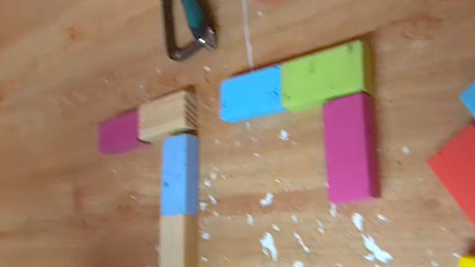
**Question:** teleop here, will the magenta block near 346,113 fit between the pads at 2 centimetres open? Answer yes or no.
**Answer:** No.

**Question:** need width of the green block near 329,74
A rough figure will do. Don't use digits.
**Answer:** Three centimetres.

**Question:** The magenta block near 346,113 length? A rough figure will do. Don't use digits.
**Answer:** Six centimetres.

